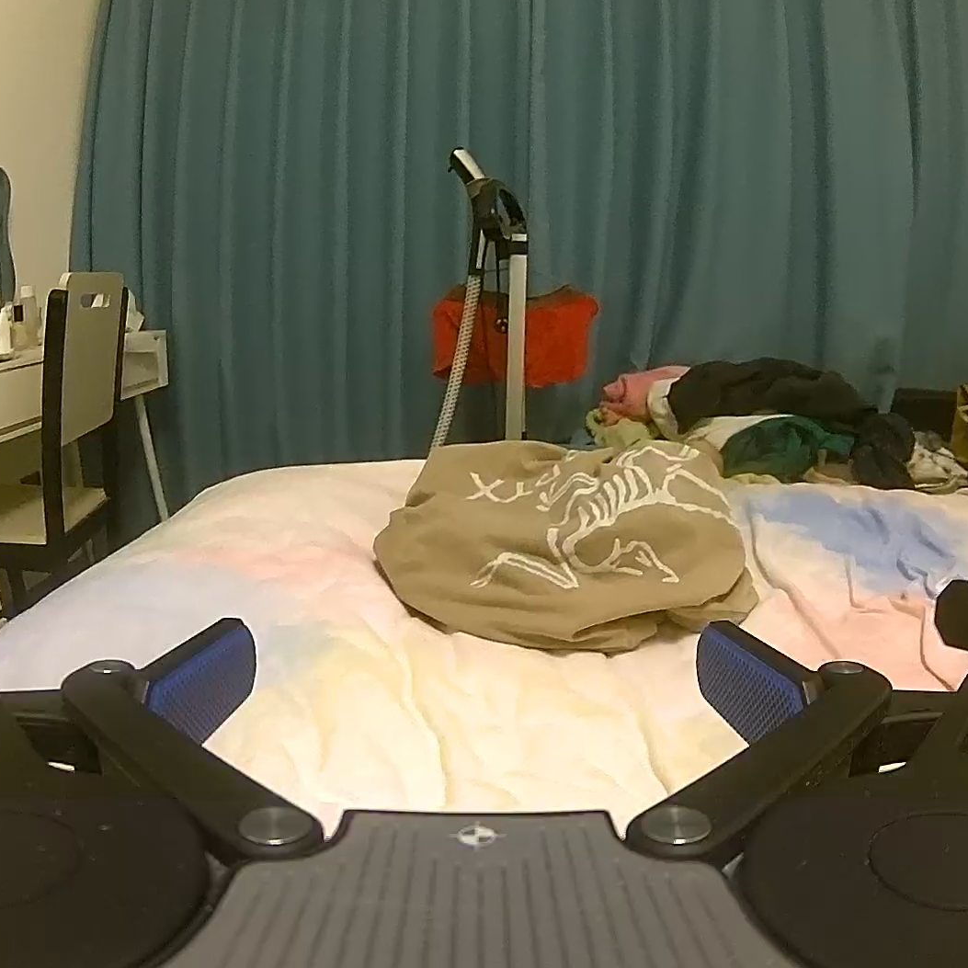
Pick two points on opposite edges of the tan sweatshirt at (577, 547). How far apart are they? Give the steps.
Physical span ≈ 30.9 cm
Edge pixels: (373, 549), (744, 546)
Span in pixels = √((744 − 373)² + (549 − 546)²) = 371 px
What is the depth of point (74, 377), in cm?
122.4
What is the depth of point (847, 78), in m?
1.451
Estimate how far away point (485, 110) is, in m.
1.646
